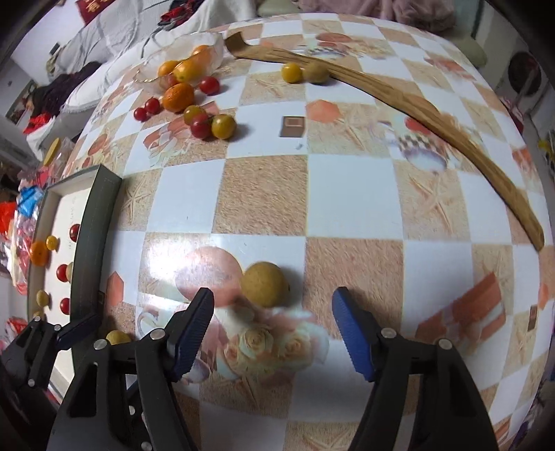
<question>Work out whether the spot at pixel (278, 143) or the spot at pixel (208, 373) is the more distant one.</question>
<answer>The spot at pixel (278, 143)</answer>
<question>In this image, which is closer: the spot at pixel (116, 241) or the spot at pixel (411, 291)?</question>
<answer>The spot at pixel (411, 291)</answer>
<question>What is the true 3D distance from the spot at pixel (411, 291) to the spot at pixel (267, 229) in inches?</question>
<answer>4.1 inches</answer>
<question>Quick check: how far is the spot at pixel (281, 195) from the spot at pixel (232, 294) in inches?</question>
<answer>2.9 inches</answer>
<question>Roughly how far is the spot at pixel (116, 241) from the spot at pixel (278, 143) in the actual scene in inches?</question>
<answer>6.8 inches</answer>
<question>Give the depth of the spot at pixel (232, 294) relative to the camera. Use inches.</question>
<answer>5.3 inches</answer>
<question>Depth reading at the spot at pixel (267, 229) in inches?</question>
<answer>5.5 inches</answer>
